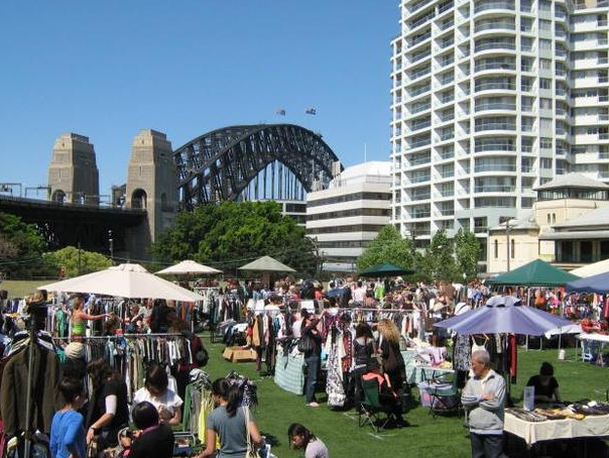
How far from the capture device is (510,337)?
11.1m

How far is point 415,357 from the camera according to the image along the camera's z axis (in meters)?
13.5

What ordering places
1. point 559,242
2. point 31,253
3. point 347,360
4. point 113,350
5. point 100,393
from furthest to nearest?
1. point 31,253
2. point 559,242
3. point 347,360
4. point 113,350
5. point 100,393

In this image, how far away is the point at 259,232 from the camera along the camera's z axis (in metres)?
77.0

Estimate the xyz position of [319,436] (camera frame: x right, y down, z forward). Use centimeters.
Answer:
(21, 295, 966)

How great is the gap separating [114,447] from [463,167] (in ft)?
221

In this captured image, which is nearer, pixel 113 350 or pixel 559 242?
pixel 113 350

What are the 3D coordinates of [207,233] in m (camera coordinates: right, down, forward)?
(-11.43, 0.54, 79.82)

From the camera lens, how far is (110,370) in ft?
24.0

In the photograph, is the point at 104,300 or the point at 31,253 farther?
the point at 31,253

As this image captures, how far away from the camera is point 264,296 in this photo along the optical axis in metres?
23.5

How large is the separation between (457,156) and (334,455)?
65244 mm

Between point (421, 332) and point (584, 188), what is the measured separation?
4266 cm

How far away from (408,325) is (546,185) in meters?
43.0

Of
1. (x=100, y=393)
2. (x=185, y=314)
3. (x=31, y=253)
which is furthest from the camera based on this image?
(x=31, y=253)

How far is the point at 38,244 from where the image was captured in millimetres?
63234

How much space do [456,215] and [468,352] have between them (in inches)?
2381

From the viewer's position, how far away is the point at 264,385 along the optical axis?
13.4 m

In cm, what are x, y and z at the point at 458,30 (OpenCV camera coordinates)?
(1633, -2104, 7226)

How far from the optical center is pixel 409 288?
105 ft

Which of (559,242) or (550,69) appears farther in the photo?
(550,69)

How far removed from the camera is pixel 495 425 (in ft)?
22.7

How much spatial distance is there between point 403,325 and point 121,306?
799 cm
